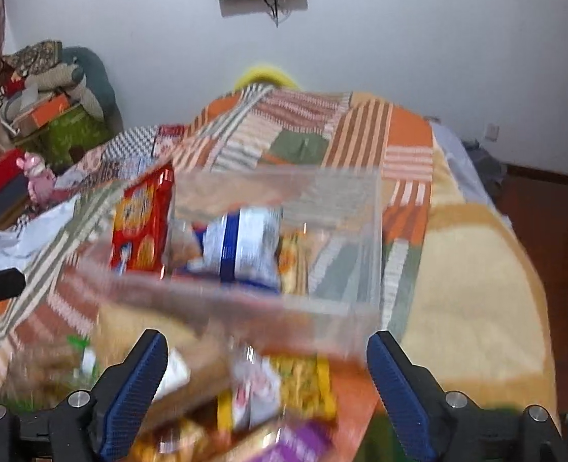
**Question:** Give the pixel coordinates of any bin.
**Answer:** [326, 311]

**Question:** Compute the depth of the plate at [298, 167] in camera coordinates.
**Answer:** Not in the image

